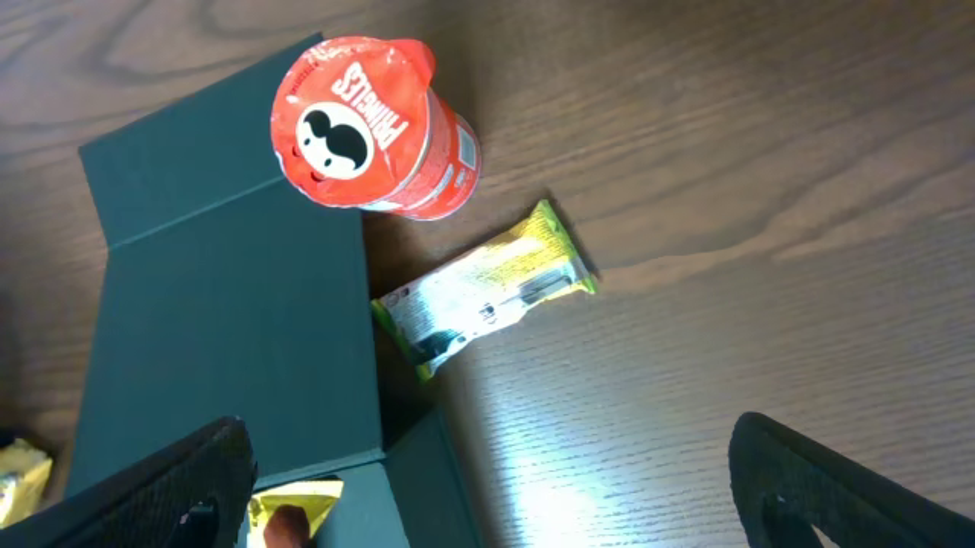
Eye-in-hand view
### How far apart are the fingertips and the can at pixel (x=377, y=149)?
Around 14.3 cm

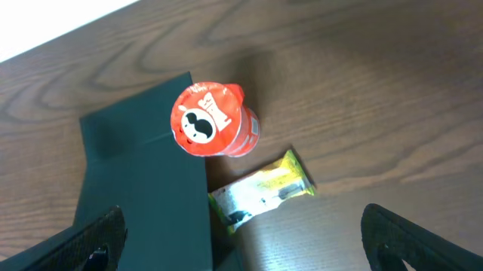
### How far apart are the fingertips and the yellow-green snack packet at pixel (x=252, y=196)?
Around 19.4 cm

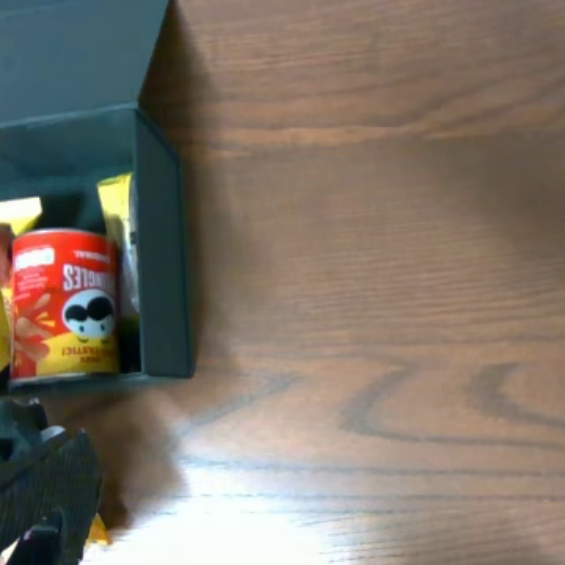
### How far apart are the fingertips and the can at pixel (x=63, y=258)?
Around 30.2 cm

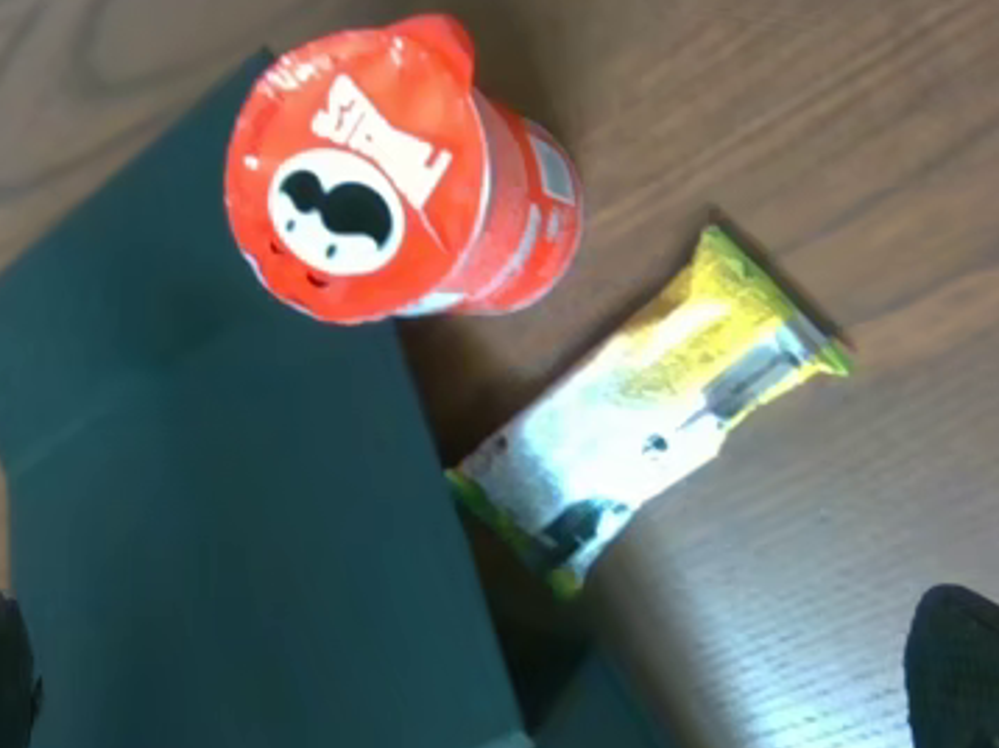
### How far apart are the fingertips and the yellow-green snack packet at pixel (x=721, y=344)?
Around 18.5 cm

